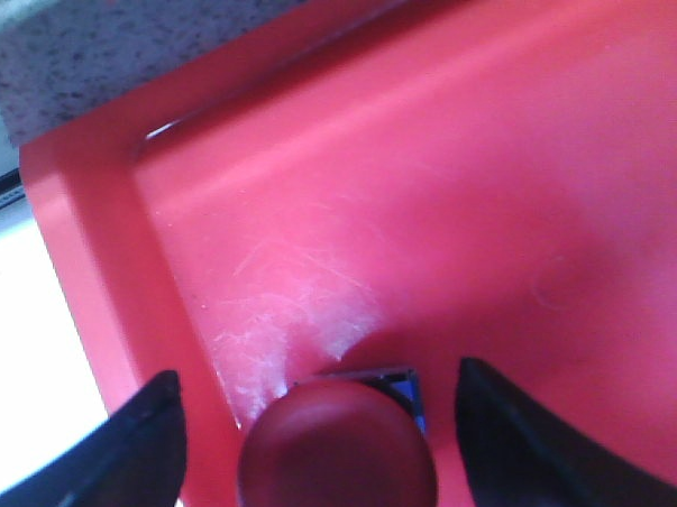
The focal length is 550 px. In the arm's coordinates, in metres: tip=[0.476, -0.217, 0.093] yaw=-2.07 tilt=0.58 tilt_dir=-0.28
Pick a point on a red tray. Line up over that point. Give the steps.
Red tray: pixel (433, 191)
Going straight down, the gripper lands at: (328, 407)
Gap right in the picture ~ 0.029 m
Gap up in the picture ~ 0.067 m
Picture right, in the arm's axes = (cos(yaw), sin(yaw)) = (cos(-2.07), sin(-2.07)) = (-0.479, -0.878)
Picture up, in the arm's axes = (-sin(yaw), cos(yaw)) = (0.878, -0.479)
Move = gap right * picture right + gap up * picture up = 0.029 * (-0.479, -0.878) + 0.067 * (0.878, -0.479) = (0.045, -0.058) m
Target = tip + move = (0.476, -0.217) + (0.045, -0.058) = (0.521, -0.275) m
Length of the move = sqrt(0.045**2 + (-0.058)**2) = 0.073 m
Lined up to begin with (within 0.02 m)? 0.073 >= 0.02, so no
